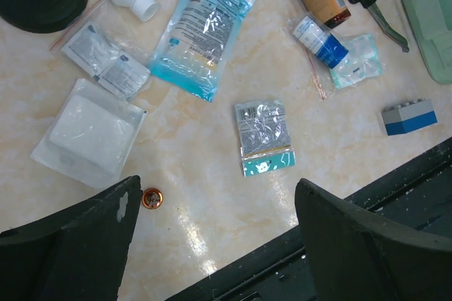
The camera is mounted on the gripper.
Quick one: is the small copper disc seen at (152, 198) leftward of the tool tip? Answer yes or no.
Answer: Yes.
lateral offset of the white gauze pack seen at (90, 132) from the gripper fingers? No need to be exact.
Answer: Left: 15 cm.
Going 7 cm along the direction the fingers point: short of the small copper disc seen at (152, 198) still? Answer yes or no.
Answer: Yes.
